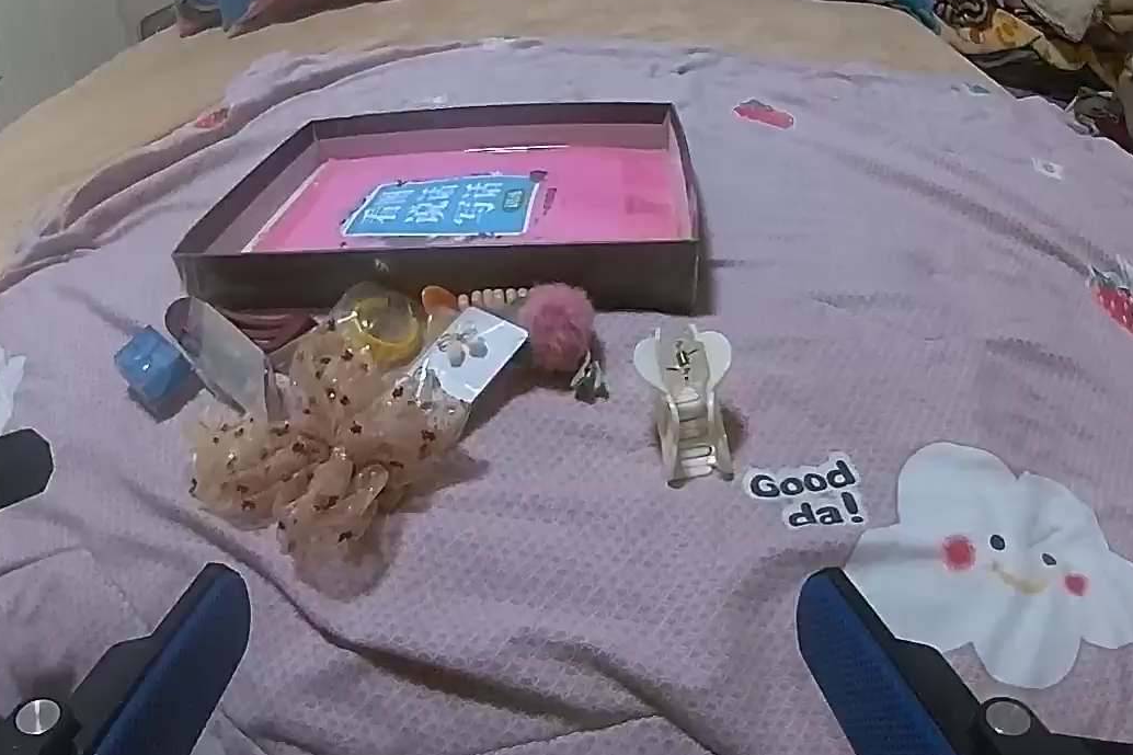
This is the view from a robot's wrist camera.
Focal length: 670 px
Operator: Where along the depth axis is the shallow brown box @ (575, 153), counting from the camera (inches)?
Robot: 19.6 in
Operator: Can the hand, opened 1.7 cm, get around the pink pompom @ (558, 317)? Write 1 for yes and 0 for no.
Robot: 0
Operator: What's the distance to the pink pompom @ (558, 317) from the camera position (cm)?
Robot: 29.7 cm
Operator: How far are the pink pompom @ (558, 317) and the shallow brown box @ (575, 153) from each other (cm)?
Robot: 25.0 cm
